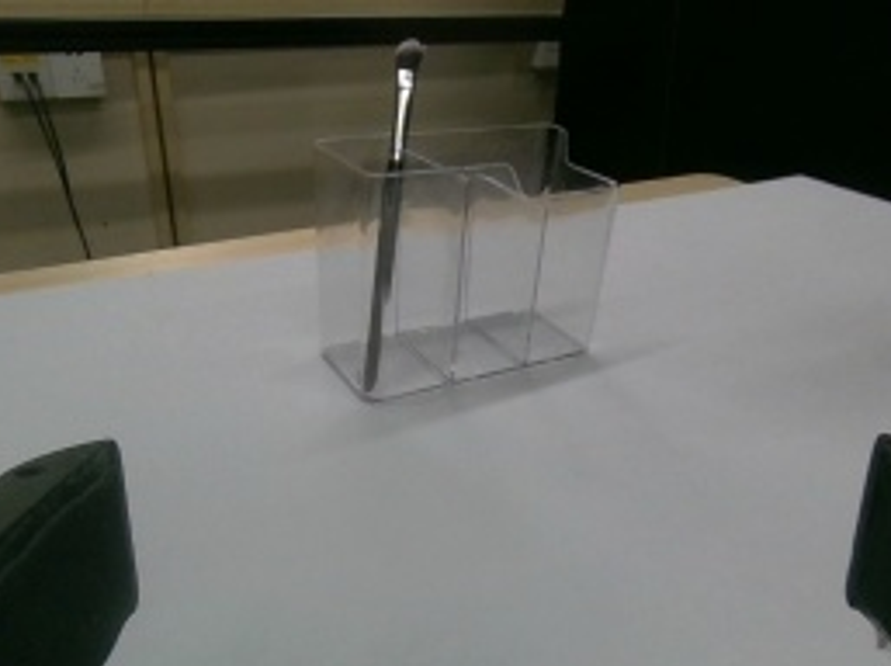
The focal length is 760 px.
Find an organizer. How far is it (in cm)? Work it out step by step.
Pixel: (483, 310)
Edge pixels: (320, 271), (604, 253)
Span in pixels = sqrt((604 - 320)^2 + (271 - 253)^2) = 285 px
True span: about 13.1 cm
Distance = focal length * true span / span in pixels = 760 * 13.1 / 285 = 34.9 cm
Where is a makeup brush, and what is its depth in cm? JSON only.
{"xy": [407, 53], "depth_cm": 32.9}
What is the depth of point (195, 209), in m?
1.543
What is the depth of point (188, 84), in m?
1.421
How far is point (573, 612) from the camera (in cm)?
23.5
